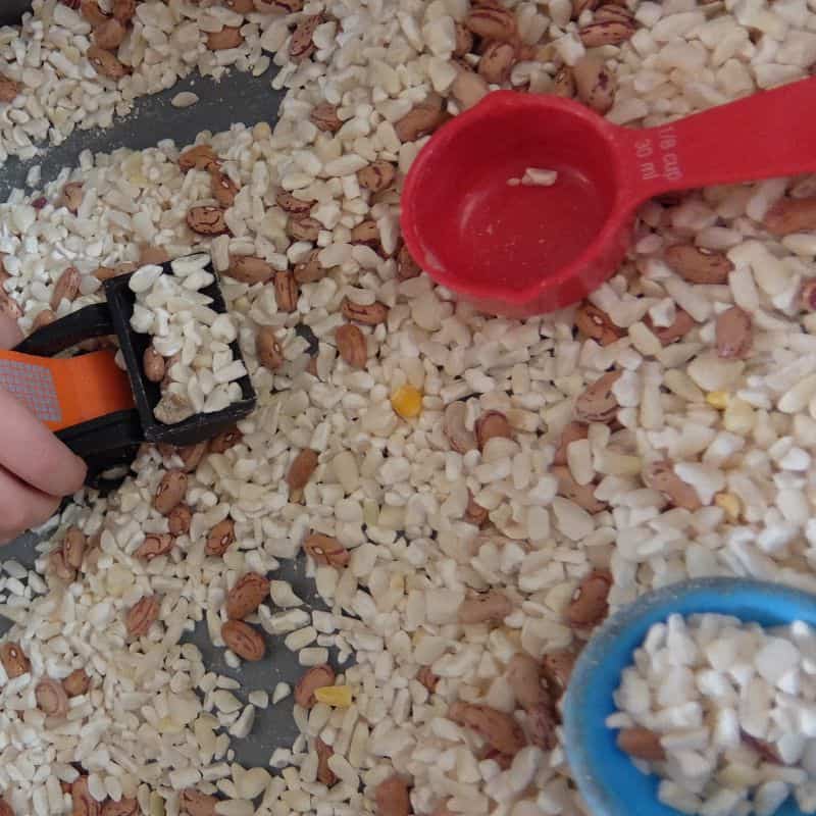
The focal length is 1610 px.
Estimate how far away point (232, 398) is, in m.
0.31
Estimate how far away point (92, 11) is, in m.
0.34
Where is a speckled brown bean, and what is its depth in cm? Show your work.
Position in the image: (490, 726)
Opposite edges: (452, 705), (524, 745)
Size in pixels = sqrt((524 - 452)^2 + (745 - 705)^2) = 82 px
True size: about 1.4 cm
Distance = focal length * true size / size in pixels = 1610 * 1.4 / 82 = 27.5 cm
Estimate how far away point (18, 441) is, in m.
0.29
